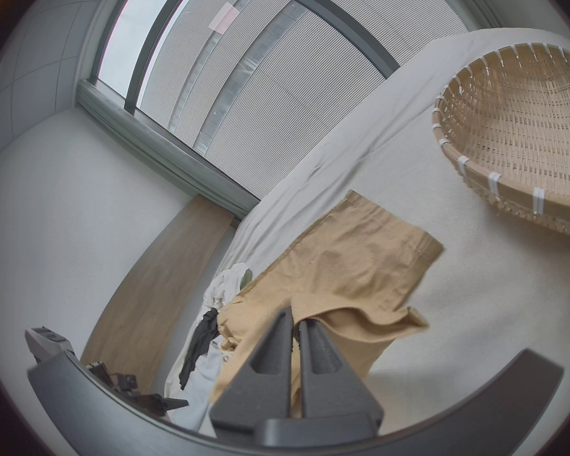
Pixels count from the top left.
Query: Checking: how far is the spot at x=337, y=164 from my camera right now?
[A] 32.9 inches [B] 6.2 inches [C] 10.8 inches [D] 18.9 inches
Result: [D]
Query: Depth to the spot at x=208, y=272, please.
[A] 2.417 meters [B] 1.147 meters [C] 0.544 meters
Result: [B]
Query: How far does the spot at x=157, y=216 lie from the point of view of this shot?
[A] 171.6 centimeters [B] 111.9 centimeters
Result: [B]
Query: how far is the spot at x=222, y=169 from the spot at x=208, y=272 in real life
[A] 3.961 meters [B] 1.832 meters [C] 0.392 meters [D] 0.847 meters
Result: [D]
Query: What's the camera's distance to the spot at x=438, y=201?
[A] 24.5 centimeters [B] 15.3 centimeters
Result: [B]
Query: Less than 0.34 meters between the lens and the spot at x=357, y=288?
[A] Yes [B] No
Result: [A]
